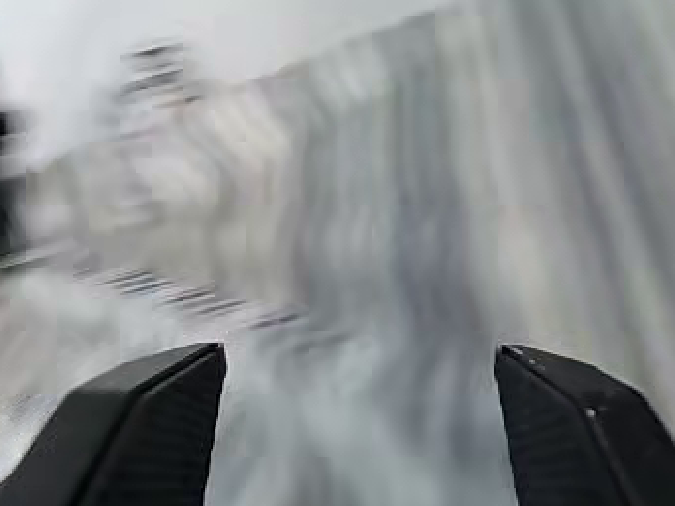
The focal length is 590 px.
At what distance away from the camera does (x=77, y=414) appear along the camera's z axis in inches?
2.70

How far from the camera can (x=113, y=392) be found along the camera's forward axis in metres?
0.07

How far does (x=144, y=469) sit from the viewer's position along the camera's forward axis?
6.8cm

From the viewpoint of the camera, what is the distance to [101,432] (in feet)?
0.21

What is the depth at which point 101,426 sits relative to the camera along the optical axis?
0.07m

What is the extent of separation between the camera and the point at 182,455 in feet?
0.27

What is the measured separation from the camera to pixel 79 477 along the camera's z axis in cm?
5.9

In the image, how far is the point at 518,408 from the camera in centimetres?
8.7

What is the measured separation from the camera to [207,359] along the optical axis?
0.09 metres
